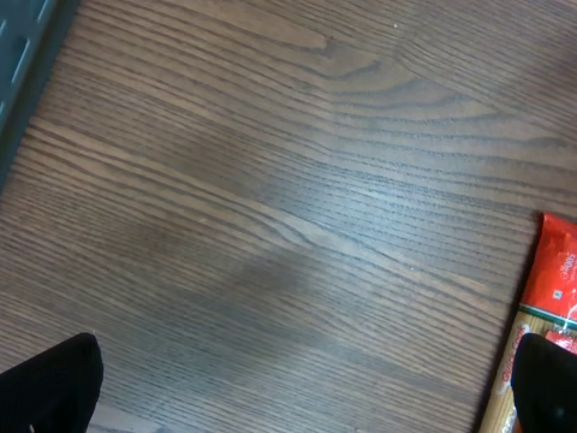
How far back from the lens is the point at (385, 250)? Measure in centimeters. approximately 26.7cm
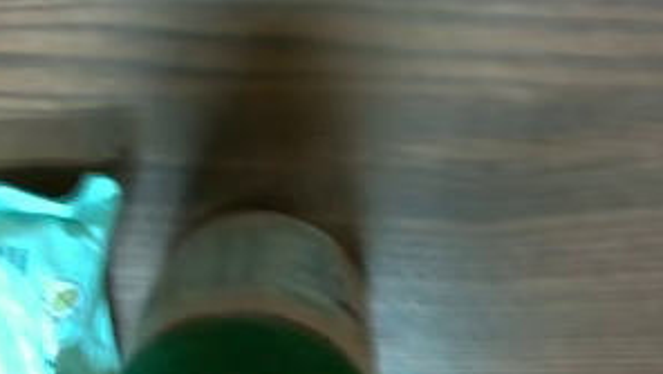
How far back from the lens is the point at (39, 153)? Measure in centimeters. approximately 20.6cm
